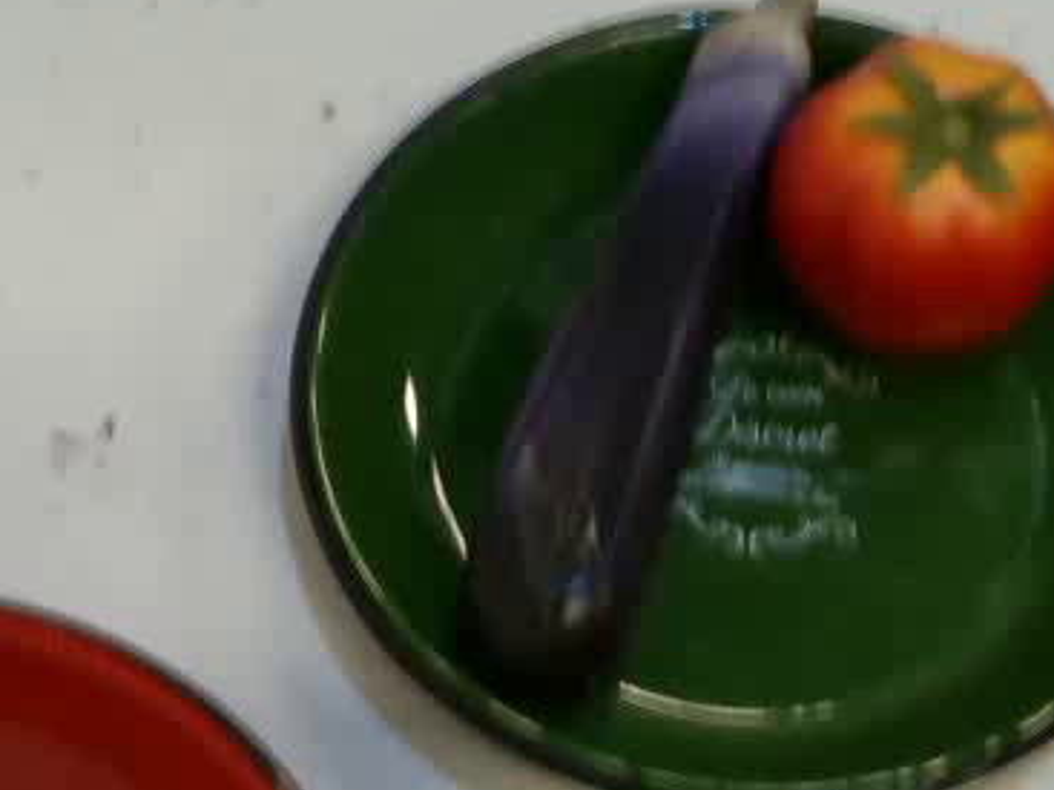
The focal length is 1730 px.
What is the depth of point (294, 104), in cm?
49.4
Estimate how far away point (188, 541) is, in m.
0.44
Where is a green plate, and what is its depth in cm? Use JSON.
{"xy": [923, 558], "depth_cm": 43.3}
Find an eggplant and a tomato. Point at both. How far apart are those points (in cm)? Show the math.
Eggplant: at (601, 429), depth ≈ 40.4 cm
Tomato: at (929, 179), depth ≈ 40.6 cm
Difference in the image plane ≈ 9.6 cm
Depth difference = 40.6 − 40.4 = 0.2 cm
Straight-line distance = √(difference in the image plane² + depth difference²) = √(9.6² + 0.2²) = 9.6 cm
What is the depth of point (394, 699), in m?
0.42
